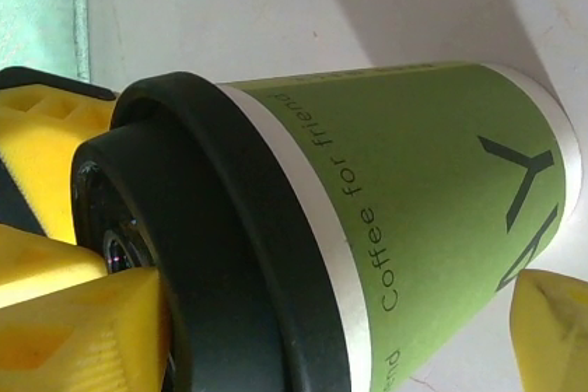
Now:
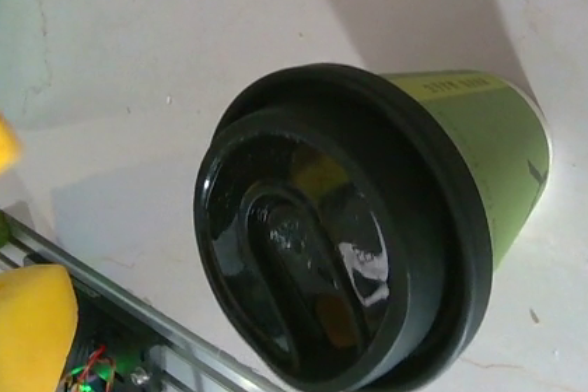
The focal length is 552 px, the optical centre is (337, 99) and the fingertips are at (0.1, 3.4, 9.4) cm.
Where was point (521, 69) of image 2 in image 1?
[543, 65]
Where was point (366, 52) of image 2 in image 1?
[373, 49]
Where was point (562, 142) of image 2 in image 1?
out of view
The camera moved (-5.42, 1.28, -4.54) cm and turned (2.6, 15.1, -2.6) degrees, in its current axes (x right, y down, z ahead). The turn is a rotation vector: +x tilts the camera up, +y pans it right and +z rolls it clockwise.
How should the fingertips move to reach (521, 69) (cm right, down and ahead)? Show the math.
In image 1: (543, 65)
Lens distortion: small
Corrected for the turn = (543, 65) rotated by (-2.6, -15.1, 2.6) degrees = (389, 97)
Parallax in x = 389 - 521 = -132 px
Pixels from centre = 389 - 337 = 52 px
Depth = (focal length * move right - pixels from centre * move ahead) / parallax = (552 * (-5.42) - 52 * (-4.54)) / (-132) = (-2991.84 - (-236.08)) / (-132) = -2755.76 / (-132) = 20.9 cm
Right of the camera = (x - centre x) * depth / focal length = (521 - 337) * 20.9 / 552 = 7.0 cm
Down from the camera = (y - centre y) * depth / focal length = (69 - 99) * 20.9 / 552 = -1.1 cm
From the fingertips = (right, down, depth) - fingertips = (7.0, -1.1, 20.9) - (0.1, 3.4, 9.4) = (6.9, -4.5, 11.5) cm
Would the fingertips close on that exact spot? no
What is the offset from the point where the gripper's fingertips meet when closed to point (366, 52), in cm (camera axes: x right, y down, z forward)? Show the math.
In image 1: (373, 49)
Lens distortion: small
Corrected for the turn = (373, 49) rotated by (-2.6, -15.1, 2.6) degrees = (228, 72)
Parallax in x = 228 - 366 = -138 px
Pixels from centre = 228 - 337 = -109 px
Depth = (focal length * move right - pixels from centre * move ahead) / parallax = (552 * (-5.42) - (-109) * (-4.54)) / (-138) = (-2991.84 - 494.86) / (-138) = -3486.7 / (-138) = 25.3 cm
Right of the camera = (x - centre x) * depth / focal length = (366 - 337) * 25.3 / 552 = 1.3 cm
Down from the camera = (y - centre y) * depth / focal length = (52 - 99) * 25.3 / 552 = -2.2 cm
From the fingertips = (right, down, depth) - fingertips = (1.3, -2.2, 25.3) - (0.1, 3.4, 9.4) = (1.2, -5.6, 15.9) cm
Would the fingertips close on that exact spot? no
